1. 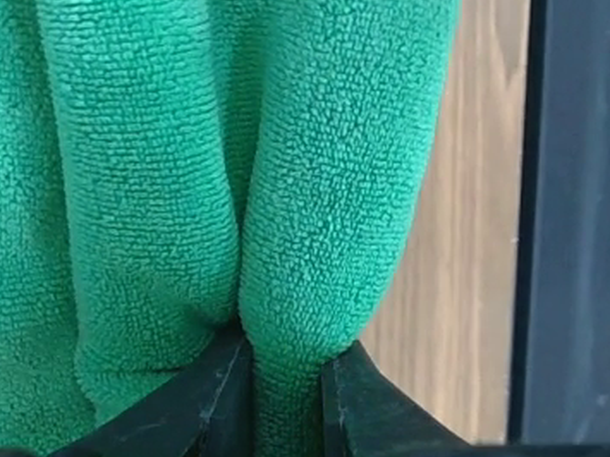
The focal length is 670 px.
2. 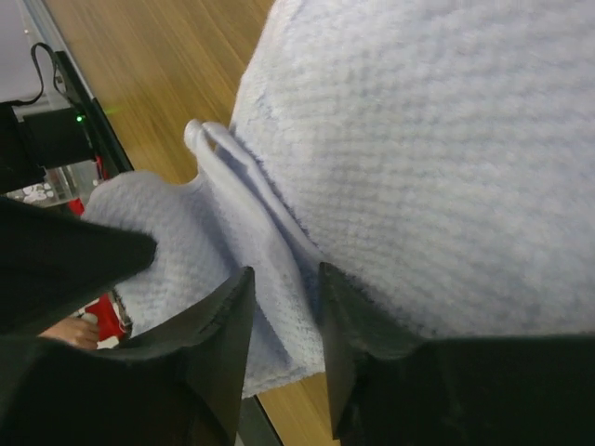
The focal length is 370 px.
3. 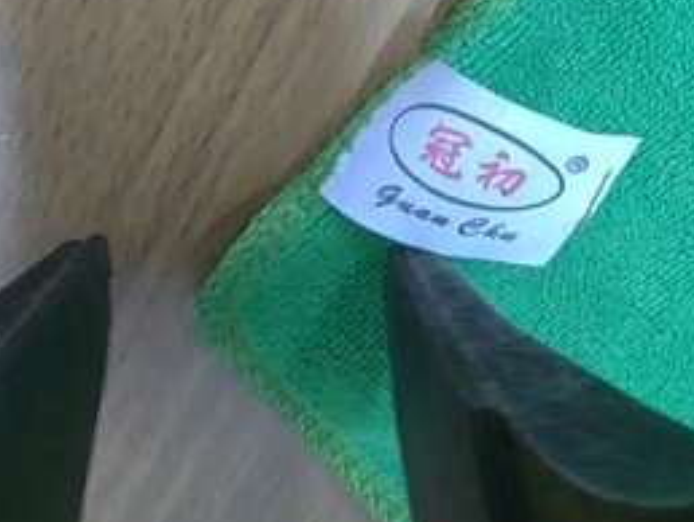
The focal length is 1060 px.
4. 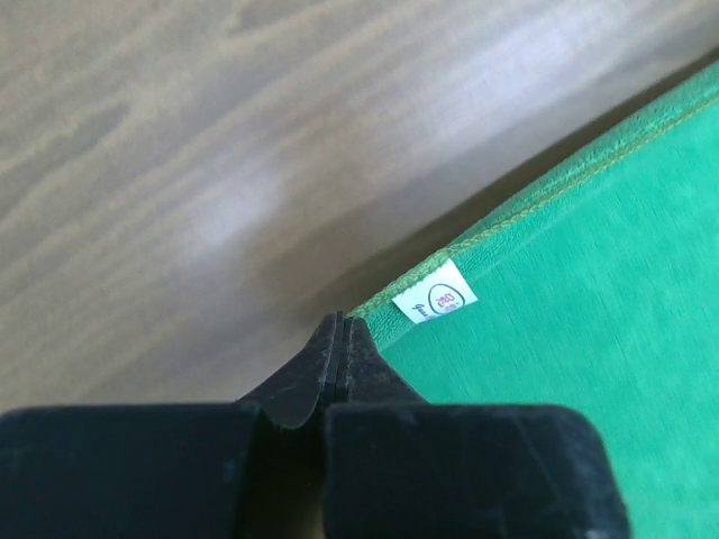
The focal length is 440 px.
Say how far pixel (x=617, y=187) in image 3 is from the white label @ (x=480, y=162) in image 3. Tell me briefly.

~22 millimeters

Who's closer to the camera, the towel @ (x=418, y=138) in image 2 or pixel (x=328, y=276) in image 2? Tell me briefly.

The closer one is the towel @ (x=418, y=138) in image 2.

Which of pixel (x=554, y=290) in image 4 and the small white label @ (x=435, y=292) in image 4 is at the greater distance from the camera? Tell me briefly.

Looks like pixel (x=554, y=290) in image 4.

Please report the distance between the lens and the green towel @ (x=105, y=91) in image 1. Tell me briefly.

Depth: 106 millimeters.

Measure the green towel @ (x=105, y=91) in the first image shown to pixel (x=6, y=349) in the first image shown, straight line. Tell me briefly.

Roughly 48 millimeters.

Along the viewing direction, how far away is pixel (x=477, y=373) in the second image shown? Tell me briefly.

Approximately 32 millimeters.

